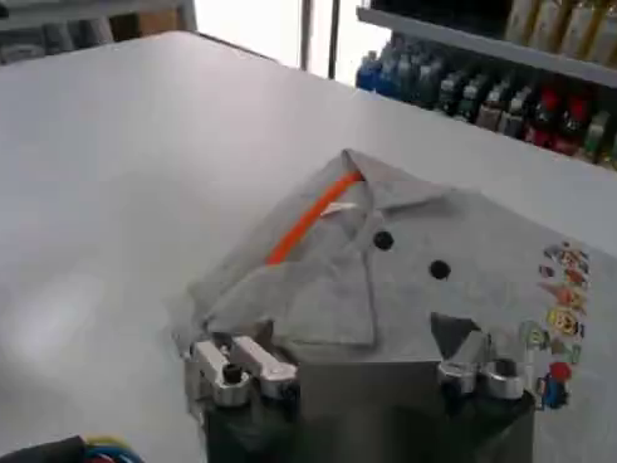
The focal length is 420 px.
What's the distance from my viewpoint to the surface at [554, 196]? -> 390 millimetres
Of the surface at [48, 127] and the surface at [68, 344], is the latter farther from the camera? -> no
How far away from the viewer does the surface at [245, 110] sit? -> 516 millimetres
